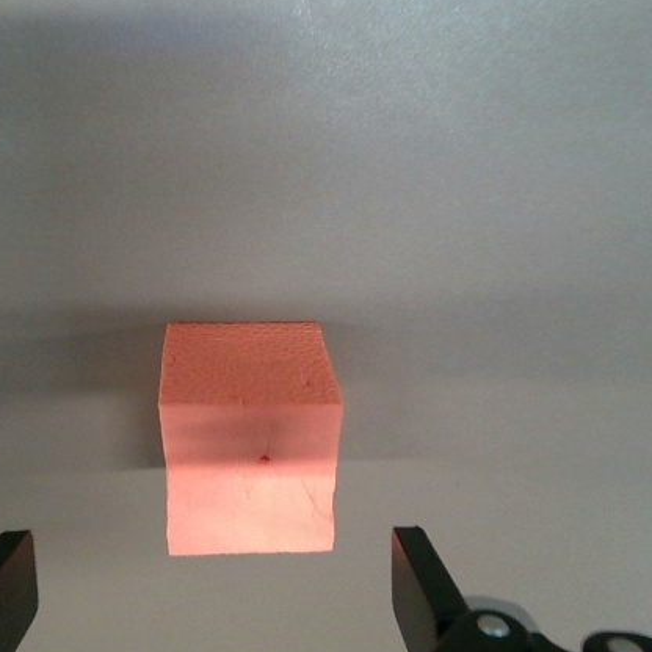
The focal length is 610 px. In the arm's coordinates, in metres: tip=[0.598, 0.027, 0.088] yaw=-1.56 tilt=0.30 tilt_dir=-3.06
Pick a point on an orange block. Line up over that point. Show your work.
Orange block: at (253, 406)
Spot straight below the gripper: (217, 463)
Error right in the image ≈ 0.011 m
Error up in the image ≈ 0.020 m
Image right, in the arm's axes = (cos(yaw), sin(yaw)) = (cos(-1.56), sin(-1.56)) = (0.011, -1.000)
Image up, in the arm's axes = (-sin(yaw), cos(yaw)) = (1.000, 0.011)
Move = error right × image right + error up × image up = 0.011 × (0.011, -1.000) + 0.020 × (1.000, 0.011) = (0.020, -0.011) m
New position = tip + move = (0.598, 0.027) + (0.020, -0.011) = (0.618, 0.016) m
Length of the move = √(0.020² + (-0.011)²) = 0.023 m
Already lined up (within 0.02 m)? 0.023 ≥ 0.02, so no
